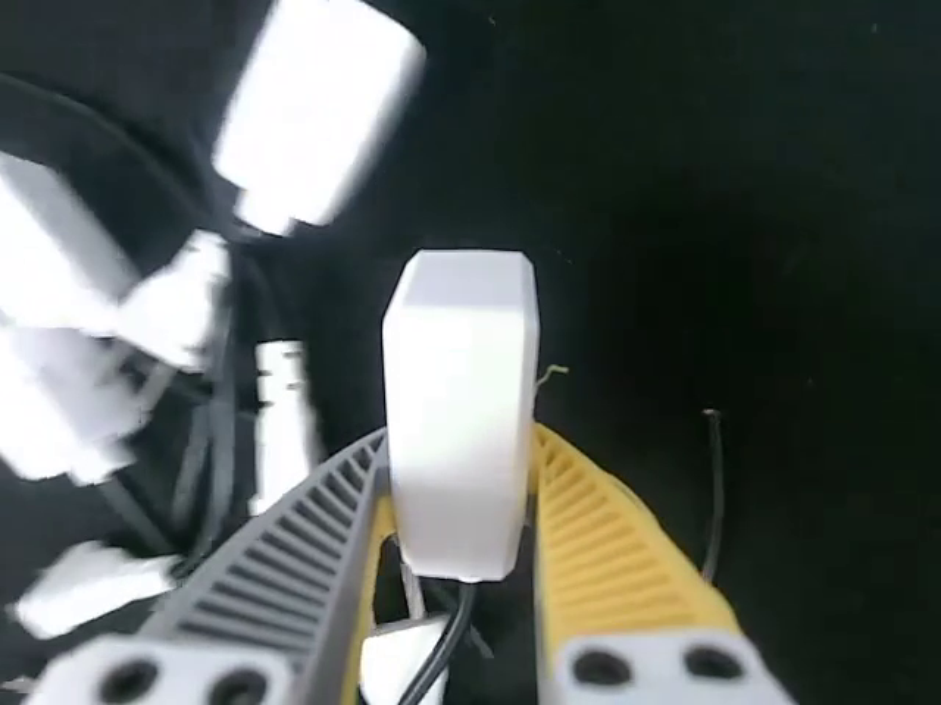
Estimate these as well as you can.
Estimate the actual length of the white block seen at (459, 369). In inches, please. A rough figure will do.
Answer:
About 2 inches.
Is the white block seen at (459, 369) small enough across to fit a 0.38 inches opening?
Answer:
no
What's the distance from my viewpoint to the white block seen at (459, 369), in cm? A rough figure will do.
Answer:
Depth: 10 centimeters.
